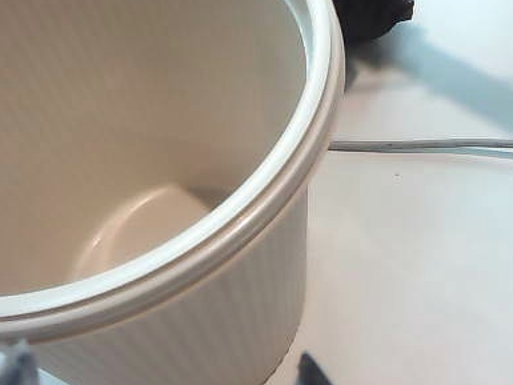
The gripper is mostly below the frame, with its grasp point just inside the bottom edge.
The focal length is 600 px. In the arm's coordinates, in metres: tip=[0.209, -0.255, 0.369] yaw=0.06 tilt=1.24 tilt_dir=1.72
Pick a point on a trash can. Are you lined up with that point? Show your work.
Trash can: pixel (51, 144)
Spot straight below the gripper: below the image
Offset right in the image ≈ -0.162 m
Offset up in the image ≈ 0.237 m
Image right, in the arm's axes = (cos(yaw), sin(yaw)) = (cos(0.06), sin(0.06)) = (0.998, 0.060)
Image up, in the arm's axes = (-sin(yaw), cos(yaw)) = (-0.060, 0.998)
Move = offset right * image right + offset up * image up = -0.162 * (0.998, 0.060) + 0.237 * (-0.060, 0.998) = (-0.176, 0.227) m
Target = tip + move = (0.209, -0.255) + (-0.176, 0.227) = (0.033, -0.028) m
Distance to move = sqrt((-0.176)^2 + 0.227^2) = 0.287 m
Lined up (within 0.02 m)? 0.287 >= 0.02, so no
